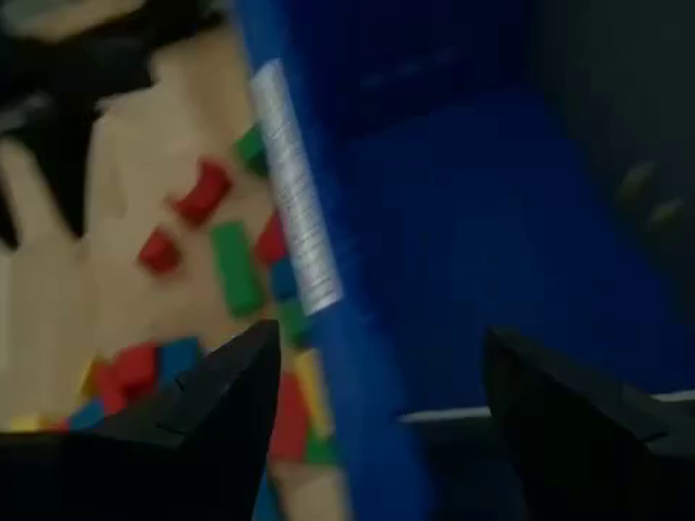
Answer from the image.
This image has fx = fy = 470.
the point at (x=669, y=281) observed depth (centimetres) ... 32.6
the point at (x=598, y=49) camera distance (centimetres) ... 30.0
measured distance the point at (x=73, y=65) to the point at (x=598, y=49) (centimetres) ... 30.6
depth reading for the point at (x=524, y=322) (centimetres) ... 35.4
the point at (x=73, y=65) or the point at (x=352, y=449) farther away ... point at (x=73, y=65)
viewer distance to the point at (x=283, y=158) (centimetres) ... 20.8
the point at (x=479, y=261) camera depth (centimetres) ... 38.2
